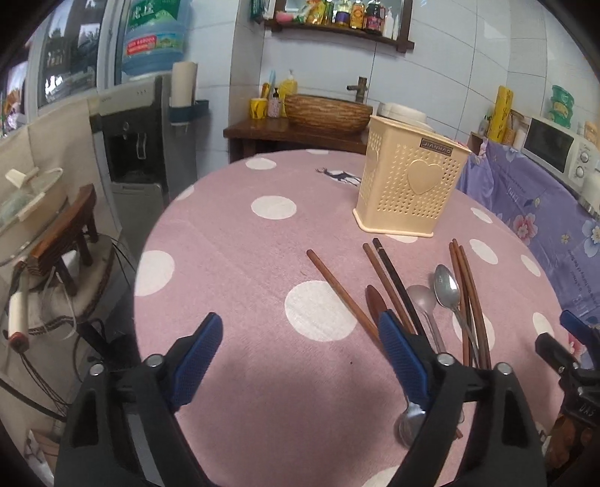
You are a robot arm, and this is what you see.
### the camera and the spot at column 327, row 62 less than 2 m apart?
yep

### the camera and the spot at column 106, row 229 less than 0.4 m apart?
nope

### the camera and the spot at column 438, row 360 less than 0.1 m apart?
yep

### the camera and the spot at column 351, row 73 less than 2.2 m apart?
yep

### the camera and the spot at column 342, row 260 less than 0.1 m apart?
nope

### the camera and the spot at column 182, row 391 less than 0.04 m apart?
nope

